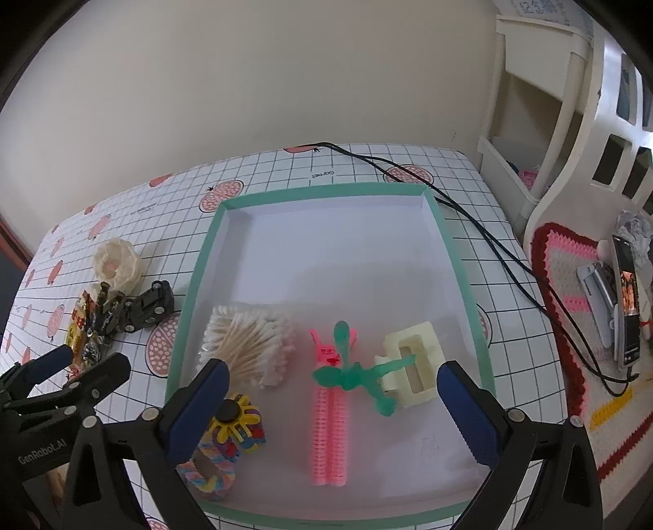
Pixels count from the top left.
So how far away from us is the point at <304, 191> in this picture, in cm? 25.3 centimeters.
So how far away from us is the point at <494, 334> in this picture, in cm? 17.9 centimeters.
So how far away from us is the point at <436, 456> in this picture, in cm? 13.4 centimeters.
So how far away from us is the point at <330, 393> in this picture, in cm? 14.7 centimeters.
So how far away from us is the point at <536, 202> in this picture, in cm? 25.0 centimeters.
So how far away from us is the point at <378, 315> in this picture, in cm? 19.6 centimeters.
